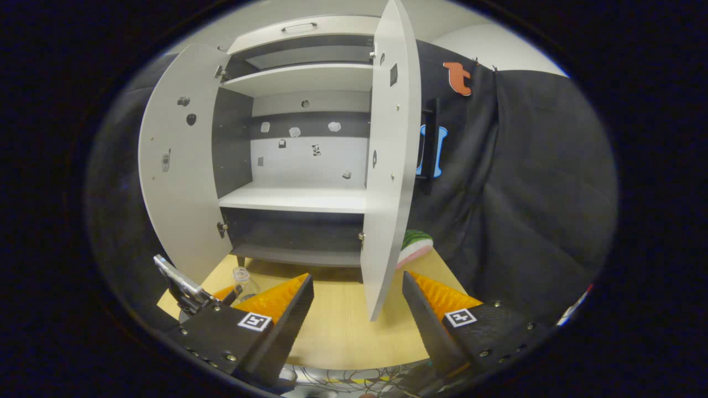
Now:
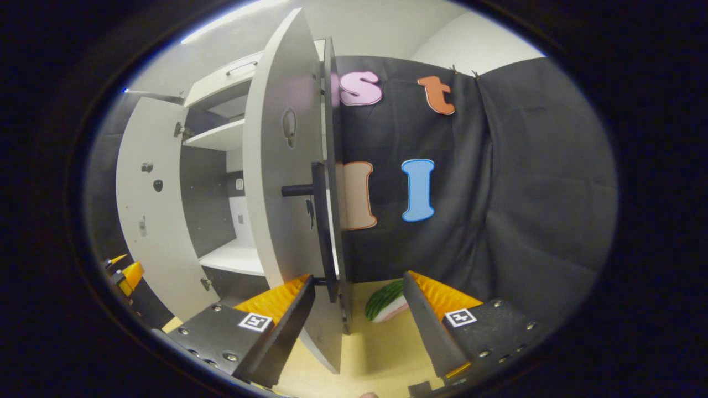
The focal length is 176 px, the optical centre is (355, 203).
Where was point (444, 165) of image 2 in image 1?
[455, 135]
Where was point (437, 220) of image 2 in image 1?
[442, 181]
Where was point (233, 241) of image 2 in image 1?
[250, 183]
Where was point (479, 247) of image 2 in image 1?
[473, 214]
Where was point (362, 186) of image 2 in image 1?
hidden
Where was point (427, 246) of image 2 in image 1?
[430, 204]
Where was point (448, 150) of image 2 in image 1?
[460, 124]
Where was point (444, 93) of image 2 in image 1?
[465, 78]
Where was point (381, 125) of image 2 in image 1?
hidden
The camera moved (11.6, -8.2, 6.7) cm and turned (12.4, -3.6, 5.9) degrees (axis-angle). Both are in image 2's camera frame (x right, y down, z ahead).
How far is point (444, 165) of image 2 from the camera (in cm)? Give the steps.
Same point in image 1: (455, 135)
Lens distortion: too large to triangulate
Estimated depth ≈ 67.1 cm
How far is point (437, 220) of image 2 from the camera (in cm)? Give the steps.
Same point in image 1: (442, 181)
Lens distortion: too large to triangulate
Estimated depth ≈ 72.1 cm
